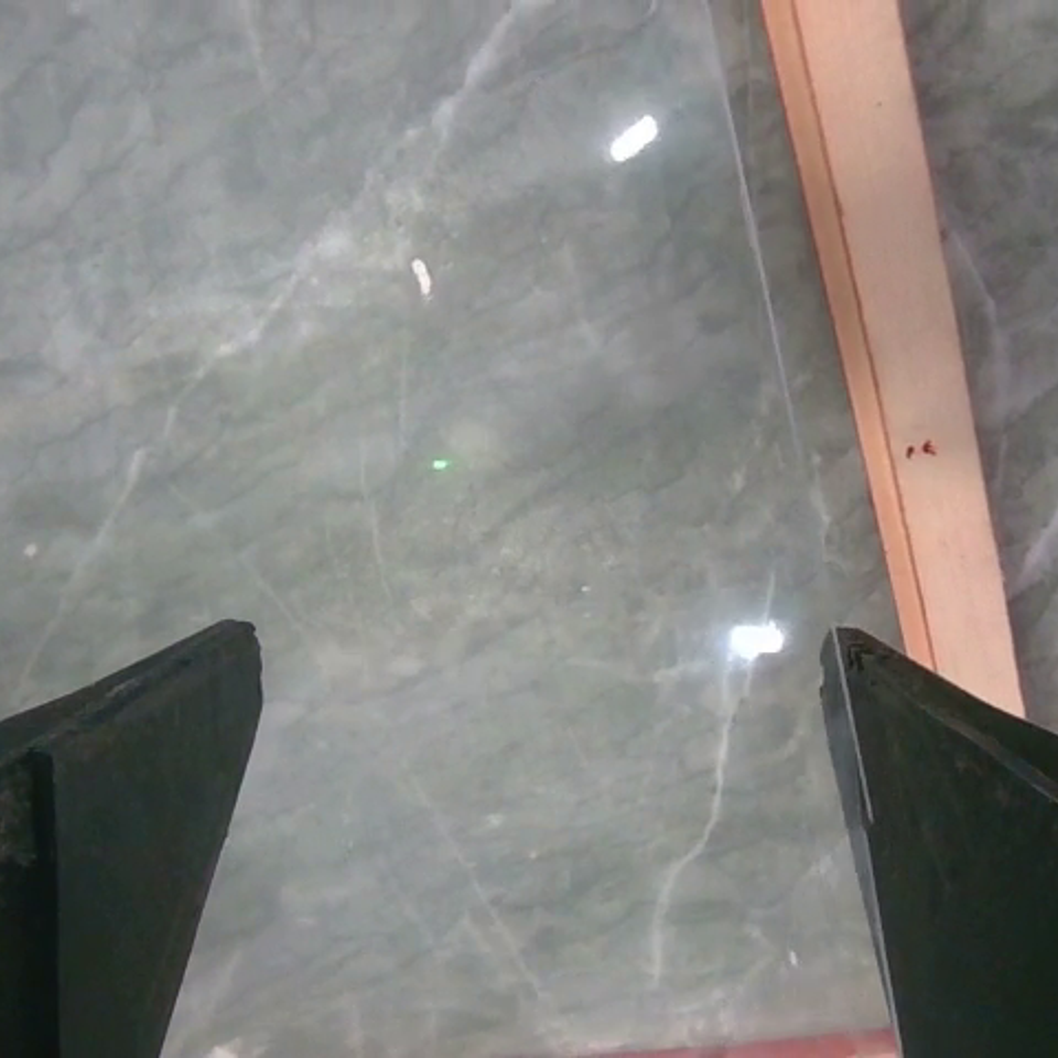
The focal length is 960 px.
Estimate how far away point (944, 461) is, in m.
0.186
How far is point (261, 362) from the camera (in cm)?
21.5
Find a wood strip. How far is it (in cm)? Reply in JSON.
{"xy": [902, 331], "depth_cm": 18.0}
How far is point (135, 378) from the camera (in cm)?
22.1
